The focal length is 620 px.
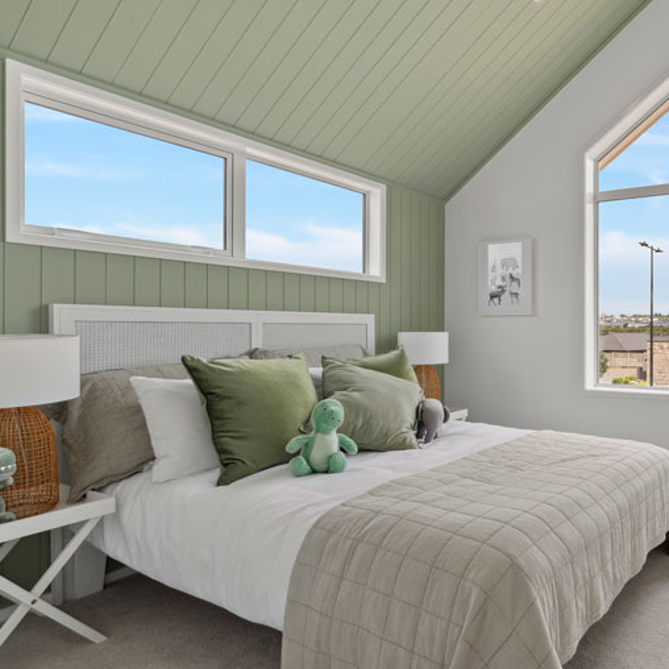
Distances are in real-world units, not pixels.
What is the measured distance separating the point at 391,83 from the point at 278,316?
4.84 ft

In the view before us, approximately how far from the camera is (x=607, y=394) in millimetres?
4171

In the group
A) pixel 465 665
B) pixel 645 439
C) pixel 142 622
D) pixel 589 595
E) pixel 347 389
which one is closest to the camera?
pixel 465 665

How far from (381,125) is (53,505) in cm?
279

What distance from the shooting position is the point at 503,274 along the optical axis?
460 centimetres

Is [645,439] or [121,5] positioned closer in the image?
[121,5]

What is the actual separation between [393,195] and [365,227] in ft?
1.02

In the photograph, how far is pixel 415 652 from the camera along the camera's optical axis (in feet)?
4.73

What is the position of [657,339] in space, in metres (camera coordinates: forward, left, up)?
(4.16, -2.20, -0.03)

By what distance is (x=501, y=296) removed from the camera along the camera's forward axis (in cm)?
461

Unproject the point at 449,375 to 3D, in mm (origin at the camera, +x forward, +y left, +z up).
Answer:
(4904, -921, -332)

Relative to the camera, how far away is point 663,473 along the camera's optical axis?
2560 millimetres

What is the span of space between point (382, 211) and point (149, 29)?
2061 millimetres

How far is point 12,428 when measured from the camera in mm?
2042

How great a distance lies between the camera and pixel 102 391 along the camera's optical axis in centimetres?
239

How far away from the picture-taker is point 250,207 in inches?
138

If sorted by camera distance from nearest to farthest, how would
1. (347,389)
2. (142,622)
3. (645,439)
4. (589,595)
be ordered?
(589,595) < (142,622) < (347,389) < (645,439)

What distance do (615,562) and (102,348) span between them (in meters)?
2.09

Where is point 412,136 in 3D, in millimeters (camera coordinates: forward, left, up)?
(4014, -510, 1286)

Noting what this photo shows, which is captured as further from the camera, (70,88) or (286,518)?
(70,88)

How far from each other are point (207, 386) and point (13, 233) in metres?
0.92

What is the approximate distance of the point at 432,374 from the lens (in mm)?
4254

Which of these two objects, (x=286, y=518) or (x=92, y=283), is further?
(x=92, y=283)
